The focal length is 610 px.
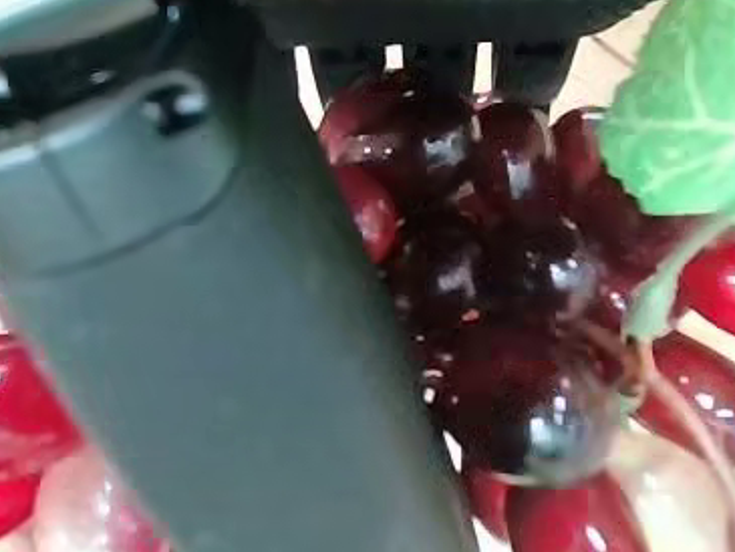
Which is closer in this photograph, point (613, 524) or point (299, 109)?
point (299, 109)

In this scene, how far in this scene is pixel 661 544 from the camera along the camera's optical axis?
0.336 feet

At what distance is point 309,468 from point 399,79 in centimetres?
7.3

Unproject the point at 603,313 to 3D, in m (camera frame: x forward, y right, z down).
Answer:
(0.101, 0.038, 0.006)

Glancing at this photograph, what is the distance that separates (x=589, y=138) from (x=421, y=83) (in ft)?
0.104

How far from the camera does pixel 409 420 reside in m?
0.079

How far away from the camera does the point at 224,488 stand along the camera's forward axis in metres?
0.070

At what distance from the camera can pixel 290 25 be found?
0.205 ft

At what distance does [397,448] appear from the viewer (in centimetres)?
7.7

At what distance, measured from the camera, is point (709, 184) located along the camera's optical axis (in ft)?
0.233

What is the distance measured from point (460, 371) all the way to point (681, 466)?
44mm

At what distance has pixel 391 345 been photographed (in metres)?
0.075

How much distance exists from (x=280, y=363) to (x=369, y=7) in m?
0.038

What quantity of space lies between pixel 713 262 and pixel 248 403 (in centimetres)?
8.3

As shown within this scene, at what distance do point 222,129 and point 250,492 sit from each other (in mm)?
42

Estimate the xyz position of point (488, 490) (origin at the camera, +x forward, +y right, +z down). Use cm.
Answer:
(9.7, 1.8, 3.2)

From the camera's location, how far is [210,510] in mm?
71

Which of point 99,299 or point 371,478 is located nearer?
point 99,299

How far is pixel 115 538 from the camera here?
90 mm

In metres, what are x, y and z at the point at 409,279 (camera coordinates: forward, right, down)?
(0.099, 0.007, 0.000)

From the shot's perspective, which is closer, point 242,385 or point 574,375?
point 242,385
